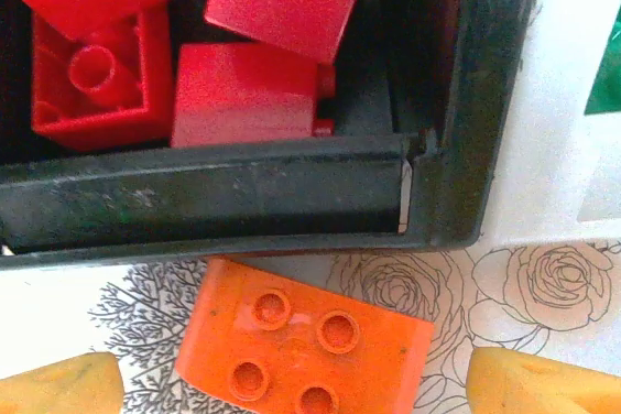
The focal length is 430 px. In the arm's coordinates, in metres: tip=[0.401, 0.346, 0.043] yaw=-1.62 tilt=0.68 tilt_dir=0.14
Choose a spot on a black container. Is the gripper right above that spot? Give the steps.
Black container: at (210, 202)
Where the gripper would land: (298, 367)
Offset right in the image ≈ -0.014 m
Offset up in the image ≈ 0.034 m
Image right, in the arm's axes = (cos(yaw), sin(yaw)) = (cos(-1.62), sin(-1.62)) = (-0.049, -0.999)
Image up, in the arm's axes = (-sin(yaw), cos(yaw)) = (0.999, -0.049)
Move = offset right × image right + offset up × image up = -0.014 × (-0.049, -0.999) + 0.034 × (0.999, -0.049) = (0.035, 0.012) m
Target = tip + move = (0.401, 0.346) + (0.035, 0.012) = (0.436, 0.358) m
Distance to move = √(0.035² + 0.012²) = 0.037 m
Lined up (within 0.02 m)? 0.037 ≥ 0.02, so no
